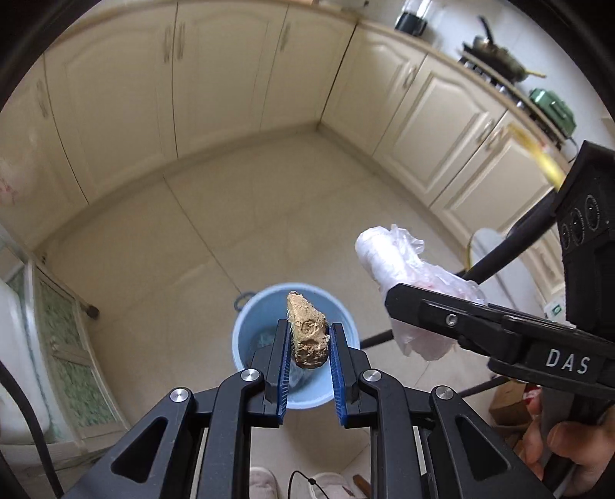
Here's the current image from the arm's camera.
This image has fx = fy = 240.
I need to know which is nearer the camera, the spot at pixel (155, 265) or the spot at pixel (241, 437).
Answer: The spot at pixel (241, 437)
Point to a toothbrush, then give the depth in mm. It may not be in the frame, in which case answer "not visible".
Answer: not visible
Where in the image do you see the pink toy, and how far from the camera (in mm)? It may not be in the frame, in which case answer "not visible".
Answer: not visible
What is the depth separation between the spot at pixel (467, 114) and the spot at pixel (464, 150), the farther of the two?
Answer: Approx. 133 mm
